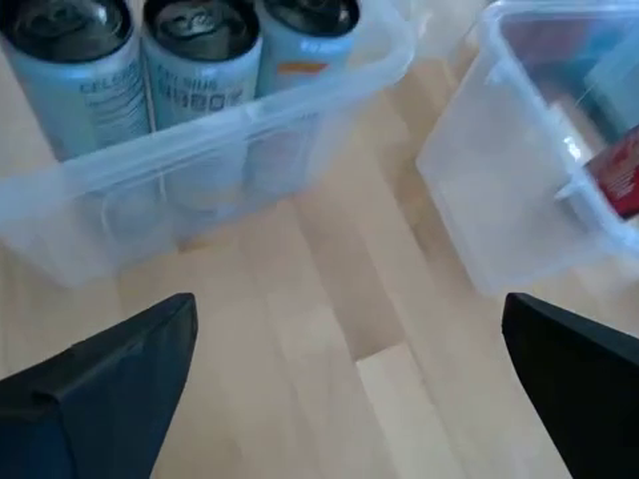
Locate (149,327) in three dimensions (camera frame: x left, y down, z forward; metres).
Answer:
(0.032, 0.016, 0.080)

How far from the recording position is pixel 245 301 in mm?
314

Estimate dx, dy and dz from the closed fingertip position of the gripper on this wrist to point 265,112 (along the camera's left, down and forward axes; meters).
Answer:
(0.035, -0.077, 0.090)

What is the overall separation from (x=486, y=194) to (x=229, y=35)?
0.22 metres

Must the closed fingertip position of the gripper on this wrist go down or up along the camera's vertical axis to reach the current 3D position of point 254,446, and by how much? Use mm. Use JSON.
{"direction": "down", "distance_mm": 114}

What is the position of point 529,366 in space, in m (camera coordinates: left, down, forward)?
(-0.049, 0.030, 0.101)

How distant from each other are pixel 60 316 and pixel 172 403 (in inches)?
9.23

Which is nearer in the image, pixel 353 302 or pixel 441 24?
pixel 353 302

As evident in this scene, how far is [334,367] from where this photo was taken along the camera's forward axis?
1.017 ft

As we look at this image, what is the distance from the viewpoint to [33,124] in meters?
0.33

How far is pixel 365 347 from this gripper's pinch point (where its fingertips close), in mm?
223

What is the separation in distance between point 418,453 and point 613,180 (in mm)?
291

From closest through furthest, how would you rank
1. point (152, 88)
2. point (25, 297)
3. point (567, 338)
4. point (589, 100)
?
point (567, 338), point (152, 88), point (25, 297), point (589, 100)

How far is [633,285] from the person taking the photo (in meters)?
0.41

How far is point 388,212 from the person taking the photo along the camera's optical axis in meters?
0.38

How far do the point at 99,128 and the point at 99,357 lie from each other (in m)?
0.17

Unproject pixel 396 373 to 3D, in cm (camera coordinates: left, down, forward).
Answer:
(-5.6, 9.9, 31.9)

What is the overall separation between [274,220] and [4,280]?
0.19 m

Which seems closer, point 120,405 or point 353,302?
point 120,405

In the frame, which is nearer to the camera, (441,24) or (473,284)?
(473,284)

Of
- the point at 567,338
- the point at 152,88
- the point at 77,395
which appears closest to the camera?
the point at 77,395

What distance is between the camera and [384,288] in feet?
1.14

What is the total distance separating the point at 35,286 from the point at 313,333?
19.0 centimetres

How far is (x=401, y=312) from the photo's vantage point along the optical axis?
34.1 cm

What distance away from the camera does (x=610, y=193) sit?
390 mm

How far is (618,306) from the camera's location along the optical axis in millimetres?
398

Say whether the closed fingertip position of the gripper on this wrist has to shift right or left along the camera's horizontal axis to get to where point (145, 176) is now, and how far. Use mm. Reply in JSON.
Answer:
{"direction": "left", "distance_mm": 93}
